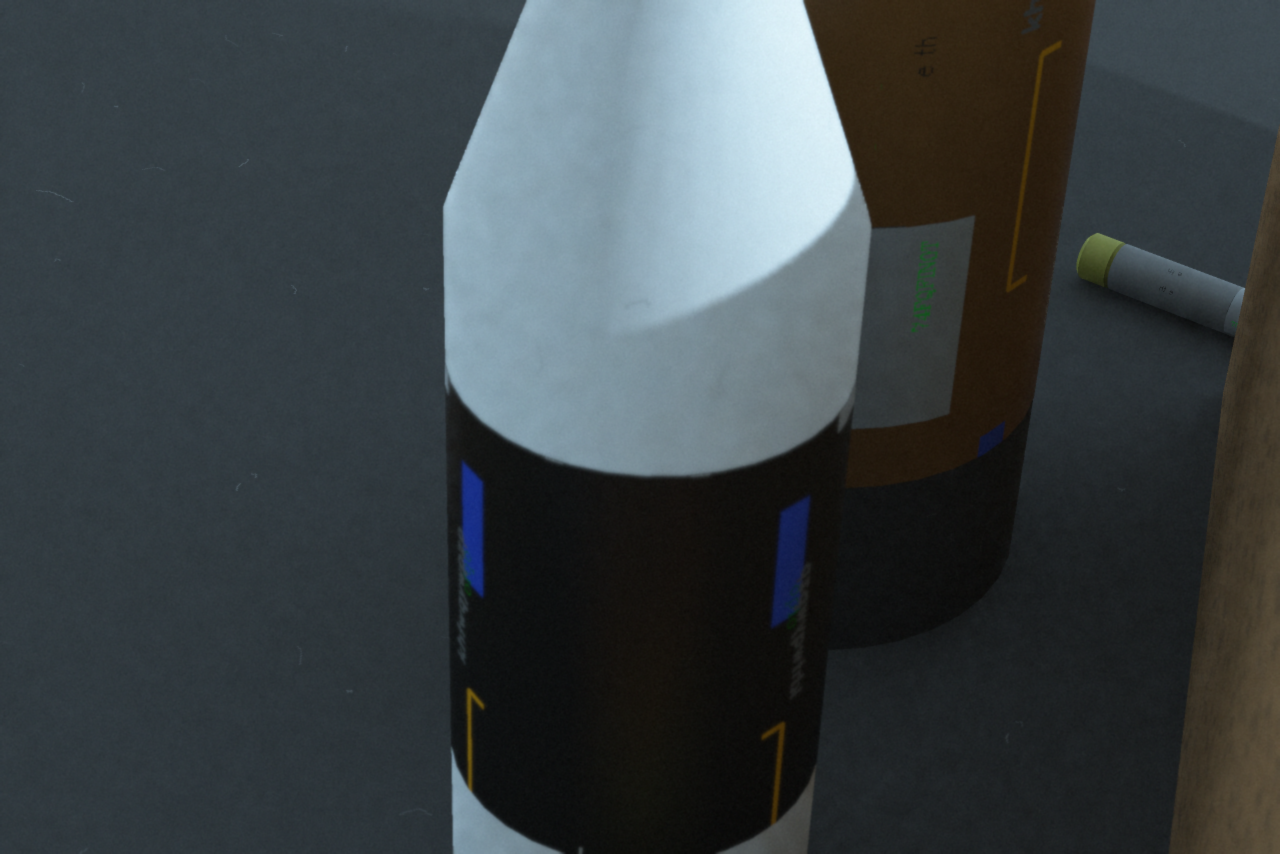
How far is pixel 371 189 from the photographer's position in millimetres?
618

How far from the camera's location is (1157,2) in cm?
71.8

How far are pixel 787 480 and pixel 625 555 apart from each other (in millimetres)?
25

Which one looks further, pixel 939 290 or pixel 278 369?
pixel 278 369

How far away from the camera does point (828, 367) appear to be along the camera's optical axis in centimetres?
34.0

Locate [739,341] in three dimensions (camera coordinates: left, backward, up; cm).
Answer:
(-1.3, -32.5, 1.1)

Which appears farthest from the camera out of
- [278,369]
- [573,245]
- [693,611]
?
[278,369]

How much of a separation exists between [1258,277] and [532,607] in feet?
0.661

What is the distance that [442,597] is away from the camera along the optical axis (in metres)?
0.491

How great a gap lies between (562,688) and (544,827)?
30mm

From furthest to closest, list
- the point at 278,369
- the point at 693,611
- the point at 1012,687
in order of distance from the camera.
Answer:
the point at 278,369 > the point at 1012,687 > the point at 693,611

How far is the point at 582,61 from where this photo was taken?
31.5cm

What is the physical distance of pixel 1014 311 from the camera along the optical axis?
453mm

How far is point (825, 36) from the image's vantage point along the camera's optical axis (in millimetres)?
405

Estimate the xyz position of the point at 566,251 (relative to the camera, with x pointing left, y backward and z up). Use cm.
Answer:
(1.0, -32.2, 2.3)

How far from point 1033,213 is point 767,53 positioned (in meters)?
0.137

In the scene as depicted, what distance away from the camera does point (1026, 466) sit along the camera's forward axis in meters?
0.533

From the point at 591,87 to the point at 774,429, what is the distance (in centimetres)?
5.5

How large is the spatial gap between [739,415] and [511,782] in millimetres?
80

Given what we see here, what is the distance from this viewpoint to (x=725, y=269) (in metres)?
0.321

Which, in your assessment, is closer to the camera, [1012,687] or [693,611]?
[693,611]

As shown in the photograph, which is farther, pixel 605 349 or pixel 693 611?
pixel 693 611

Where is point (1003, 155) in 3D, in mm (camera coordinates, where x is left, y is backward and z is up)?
(-63, -426, 47)
